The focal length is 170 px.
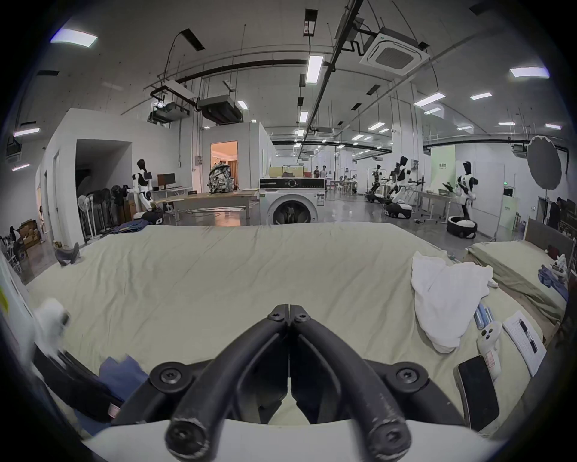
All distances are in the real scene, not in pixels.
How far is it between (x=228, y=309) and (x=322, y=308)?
21.4 centimetres

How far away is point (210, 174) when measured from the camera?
146.3 centimetres

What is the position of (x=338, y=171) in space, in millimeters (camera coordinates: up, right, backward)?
(2643, 2251, -7146)

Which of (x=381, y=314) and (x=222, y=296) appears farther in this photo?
(x=222, y=296)

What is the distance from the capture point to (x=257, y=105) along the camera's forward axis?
22.250 ft

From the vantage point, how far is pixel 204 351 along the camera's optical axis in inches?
9.37

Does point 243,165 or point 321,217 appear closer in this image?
point 321,217

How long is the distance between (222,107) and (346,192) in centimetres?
583.1

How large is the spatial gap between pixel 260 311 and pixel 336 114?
9435 millimetres

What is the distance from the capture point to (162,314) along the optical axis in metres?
0.299

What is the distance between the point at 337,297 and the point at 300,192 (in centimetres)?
119.7

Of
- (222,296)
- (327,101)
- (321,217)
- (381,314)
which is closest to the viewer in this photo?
(381,314)

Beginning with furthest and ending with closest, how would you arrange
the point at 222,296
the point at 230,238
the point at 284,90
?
the point at 284,90 > the point at 230,238 > the point at 222,296

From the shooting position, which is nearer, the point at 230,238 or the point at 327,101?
the point at 230,238

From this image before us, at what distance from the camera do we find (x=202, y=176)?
605.6cm

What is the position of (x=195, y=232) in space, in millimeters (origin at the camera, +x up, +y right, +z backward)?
(-9, -526, -874)

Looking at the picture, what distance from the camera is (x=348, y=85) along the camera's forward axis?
5.262 metres

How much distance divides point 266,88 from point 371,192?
6.517 m

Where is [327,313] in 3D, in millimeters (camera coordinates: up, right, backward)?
(-178, 84, -337)

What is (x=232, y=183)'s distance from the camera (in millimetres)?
1477

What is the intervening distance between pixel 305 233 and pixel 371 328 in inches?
23.13

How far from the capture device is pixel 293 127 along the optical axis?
292.62 inches

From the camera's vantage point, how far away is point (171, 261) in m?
0.536
